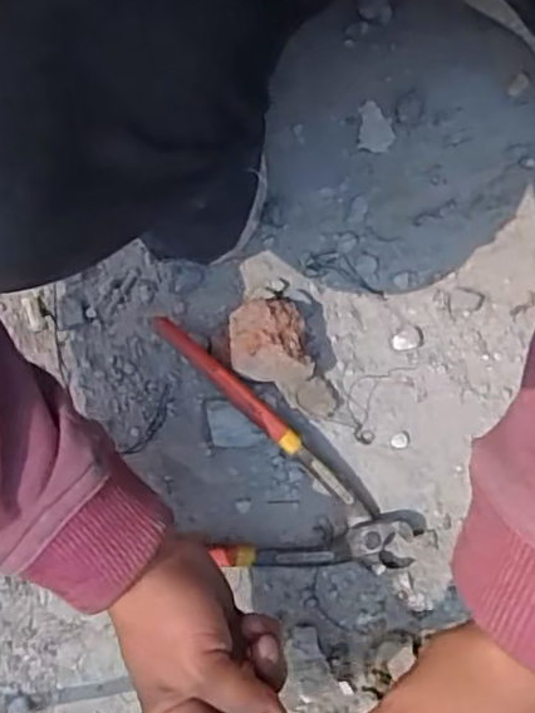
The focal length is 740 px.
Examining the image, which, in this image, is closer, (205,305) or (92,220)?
(92,220)

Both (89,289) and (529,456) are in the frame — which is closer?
(529,456)

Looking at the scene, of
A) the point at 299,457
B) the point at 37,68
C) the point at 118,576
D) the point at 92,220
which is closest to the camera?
the point at 37,68

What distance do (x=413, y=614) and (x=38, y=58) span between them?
1.341ft

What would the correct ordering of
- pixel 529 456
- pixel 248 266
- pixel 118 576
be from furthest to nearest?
pixel 248 266, pixel 118 576, pixel 529 456

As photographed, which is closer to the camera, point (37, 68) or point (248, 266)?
point (37, 68)

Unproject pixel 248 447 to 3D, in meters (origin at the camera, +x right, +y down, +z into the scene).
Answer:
(-0.013, 0.060, 0.490)

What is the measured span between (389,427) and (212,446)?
4.78 inches

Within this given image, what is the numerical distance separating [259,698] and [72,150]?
26.5 cm

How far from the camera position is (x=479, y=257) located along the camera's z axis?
53.7 centimetres

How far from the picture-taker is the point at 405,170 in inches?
21.78

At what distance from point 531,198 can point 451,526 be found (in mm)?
251

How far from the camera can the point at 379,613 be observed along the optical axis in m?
0.47

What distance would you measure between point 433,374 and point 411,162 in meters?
0.17

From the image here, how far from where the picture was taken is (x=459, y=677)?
0.28 m

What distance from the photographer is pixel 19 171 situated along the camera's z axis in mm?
185

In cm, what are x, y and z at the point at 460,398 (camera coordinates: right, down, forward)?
(13.4, 2.9, 51.3)

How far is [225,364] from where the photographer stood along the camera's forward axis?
0.48 metres

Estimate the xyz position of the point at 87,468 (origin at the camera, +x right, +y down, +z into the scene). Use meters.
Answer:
(-0.083, 0.052, 0.340)

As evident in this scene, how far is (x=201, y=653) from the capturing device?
1.110 feet

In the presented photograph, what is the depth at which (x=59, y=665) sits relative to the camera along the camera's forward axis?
454 millimetres

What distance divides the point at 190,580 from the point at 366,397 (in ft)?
0.66

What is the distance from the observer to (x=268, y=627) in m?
0.38
